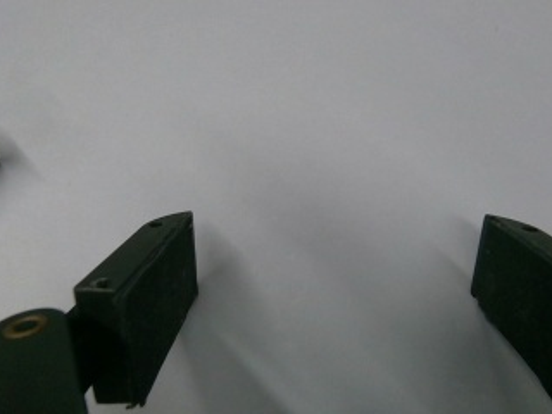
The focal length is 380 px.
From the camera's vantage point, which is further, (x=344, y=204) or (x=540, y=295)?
(x=344, y=204)

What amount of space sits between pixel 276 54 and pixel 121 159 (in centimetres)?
7.2

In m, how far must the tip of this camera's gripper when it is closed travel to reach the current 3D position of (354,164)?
0.025

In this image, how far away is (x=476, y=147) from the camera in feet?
0.404

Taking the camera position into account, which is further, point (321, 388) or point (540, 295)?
point (321, 388)

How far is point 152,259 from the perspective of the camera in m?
0.069

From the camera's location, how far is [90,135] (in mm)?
133

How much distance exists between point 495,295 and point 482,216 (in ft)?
0.131

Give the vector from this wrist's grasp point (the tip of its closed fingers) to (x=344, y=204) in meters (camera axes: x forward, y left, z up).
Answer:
(0.003, -0.006, 0.007)

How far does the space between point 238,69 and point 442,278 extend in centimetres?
10.5

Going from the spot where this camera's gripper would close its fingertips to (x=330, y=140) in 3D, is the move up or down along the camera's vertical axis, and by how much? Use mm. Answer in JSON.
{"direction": "up", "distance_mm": 29}

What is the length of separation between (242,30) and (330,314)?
0.121 m

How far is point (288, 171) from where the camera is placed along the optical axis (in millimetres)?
122

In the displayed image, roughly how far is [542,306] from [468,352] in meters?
0.034

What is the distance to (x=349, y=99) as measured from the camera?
0.136 metres

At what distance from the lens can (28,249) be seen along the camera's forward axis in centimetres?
11.3

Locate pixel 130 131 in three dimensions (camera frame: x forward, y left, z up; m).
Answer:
(0.133, 0.050, 0.026)

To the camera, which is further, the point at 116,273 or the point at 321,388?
the point at 321,388

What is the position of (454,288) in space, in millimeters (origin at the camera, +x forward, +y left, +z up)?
(100, -49, -23)

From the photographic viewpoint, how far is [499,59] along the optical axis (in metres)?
0.143

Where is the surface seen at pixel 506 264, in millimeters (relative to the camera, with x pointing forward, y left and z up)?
(74, -47, -12)

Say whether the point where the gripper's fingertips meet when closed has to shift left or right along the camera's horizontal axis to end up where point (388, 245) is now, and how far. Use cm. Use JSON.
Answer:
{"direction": "right", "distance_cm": 1.8}

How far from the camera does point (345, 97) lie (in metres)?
0.137

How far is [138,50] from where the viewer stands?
0.154 m

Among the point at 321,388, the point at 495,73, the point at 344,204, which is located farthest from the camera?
the point at 495,73

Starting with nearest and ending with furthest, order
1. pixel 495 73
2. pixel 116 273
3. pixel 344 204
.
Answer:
pixel 116 273 < pixel 344 204 < pixel 495 73

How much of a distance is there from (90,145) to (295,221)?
0.075 m
